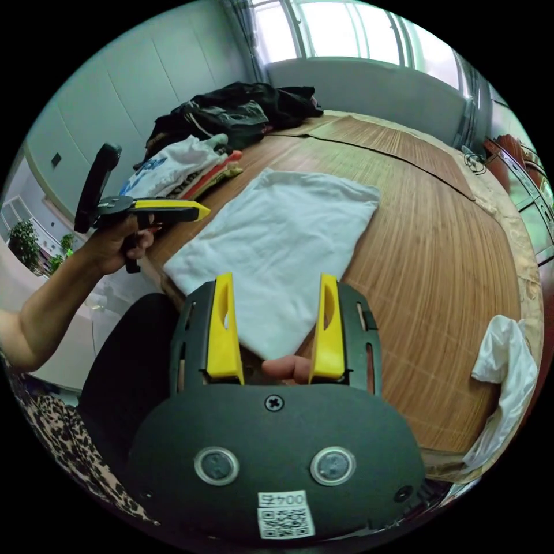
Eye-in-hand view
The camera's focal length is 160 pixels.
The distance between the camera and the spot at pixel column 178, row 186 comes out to 34.1 centimeters.
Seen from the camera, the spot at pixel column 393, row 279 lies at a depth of 22.5 centimeters.
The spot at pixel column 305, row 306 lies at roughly 21.6 centimeters from the camera.
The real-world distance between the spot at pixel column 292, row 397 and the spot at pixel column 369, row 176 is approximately 51.2 centimeters.
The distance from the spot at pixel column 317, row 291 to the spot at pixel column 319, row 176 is 29.9 centimeters.
